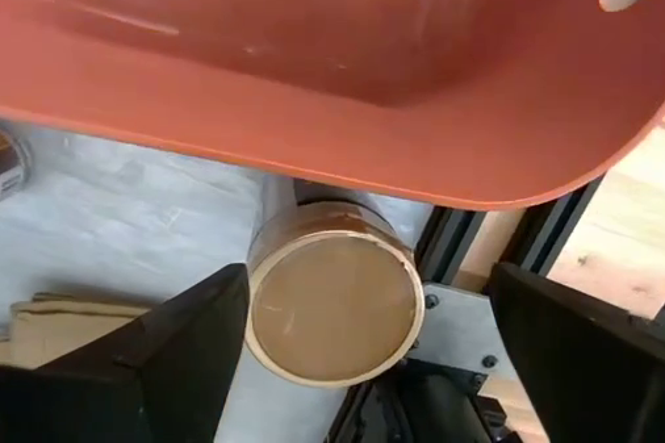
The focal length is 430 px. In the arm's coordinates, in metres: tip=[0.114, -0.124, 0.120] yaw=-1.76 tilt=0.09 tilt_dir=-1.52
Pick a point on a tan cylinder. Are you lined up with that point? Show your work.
Tan cylinder: pixel (333, 304)
Going straight down, the gripper lands at: (360, 243)
Offset right in the picture: about -0.008 m
Offset up in the picture: about -0.021 m
Picture right, in the arm's axes = (cos(yaw), sin(yaw)) = (cos(-1.76), sin(-1.76)) = (-0.188, -0.982)
Picture up, in the arm's axes = (-sin(yaw), cos(yaw)) = (0.982, -0.188)
Move = offset right * picture right + offset up * picture up = -0.008 * (-0.188, -0.982) + (-0.021) * (0.982, -0.188) = (-0.019, 0.012) m
Target = tip + move = (0.114, -0.124) + (-0.019, 0.012) = (0.095, -0.112) m
Distance to move = sqrt((-0.019)^2 + 0.012^2) = 0.022 m
Lined up (within 0.02 m)? 0.022 >= 0.02, so no
